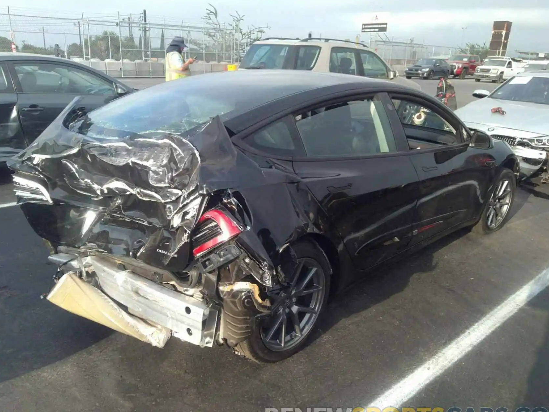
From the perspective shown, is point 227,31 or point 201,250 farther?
point 227,31

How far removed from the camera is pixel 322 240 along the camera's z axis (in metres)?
3.06

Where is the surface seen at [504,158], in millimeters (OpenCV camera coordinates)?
(2390, -493, 5043)

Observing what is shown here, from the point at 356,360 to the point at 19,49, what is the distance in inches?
771

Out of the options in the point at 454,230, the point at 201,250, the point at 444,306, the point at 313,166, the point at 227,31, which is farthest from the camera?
the point at 227,31

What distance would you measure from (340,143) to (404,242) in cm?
104

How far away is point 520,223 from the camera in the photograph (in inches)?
229

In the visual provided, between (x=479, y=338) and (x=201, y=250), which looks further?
(x=479, y=338)

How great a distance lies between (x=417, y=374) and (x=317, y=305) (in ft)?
2.46

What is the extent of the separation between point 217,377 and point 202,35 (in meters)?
23.7

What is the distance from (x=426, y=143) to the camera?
448 centimetres

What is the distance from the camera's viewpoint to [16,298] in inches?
142

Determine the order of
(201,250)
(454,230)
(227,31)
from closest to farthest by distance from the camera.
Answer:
(201,250)
(454,230)
(227,31)

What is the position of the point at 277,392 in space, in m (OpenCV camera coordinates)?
(0.02, 1.08, 2.81)

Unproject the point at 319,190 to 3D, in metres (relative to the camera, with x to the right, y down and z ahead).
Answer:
(0.27, -0.10, 2.97)

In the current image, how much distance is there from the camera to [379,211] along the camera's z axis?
3424mm

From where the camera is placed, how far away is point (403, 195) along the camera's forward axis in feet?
11.9

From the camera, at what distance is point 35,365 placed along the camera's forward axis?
2919 millimetres

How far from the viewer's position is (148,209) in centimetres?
250

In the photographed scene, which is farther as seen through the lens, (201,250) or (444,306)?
(444,306)

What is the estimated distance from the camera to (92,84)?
707cm

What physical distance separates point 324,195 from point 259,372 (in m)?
1.16

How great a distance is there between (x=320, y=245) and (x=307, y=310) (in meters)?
0.43
